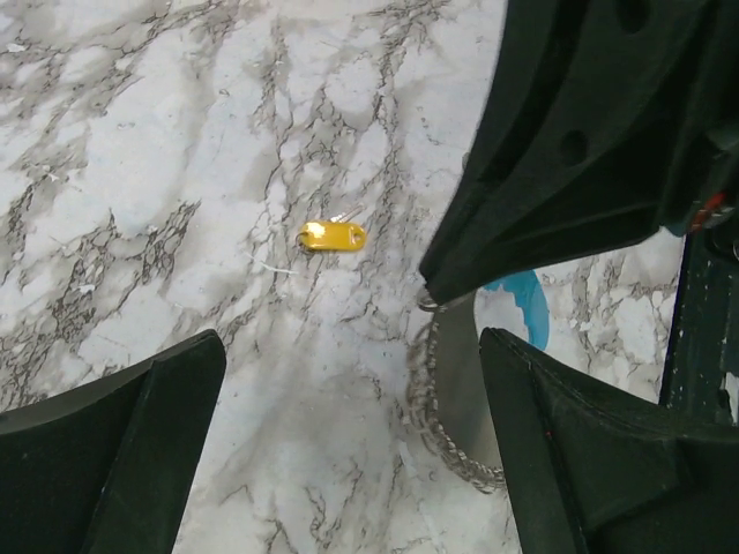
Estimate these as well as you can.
<question>If a divider is placed between the small yellow key at 319,236 and the marble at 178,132, on which side of it in the image does the small yellow key at 319,236 end up, right or left?</question>
<answer>right</answer>
<question>Which side of the marble needs a block so the small yellow key at 319,236 can't slide sideways into it, right or left, from the camera's view?</question>
<answer>right</answer>
<question>Suppose the gripper picks items starting from the bottom of the frame and working up. Which of the small yellow key at 319,236 or the marble does it pick first?</question>
<answer>the small yellow key</answer>
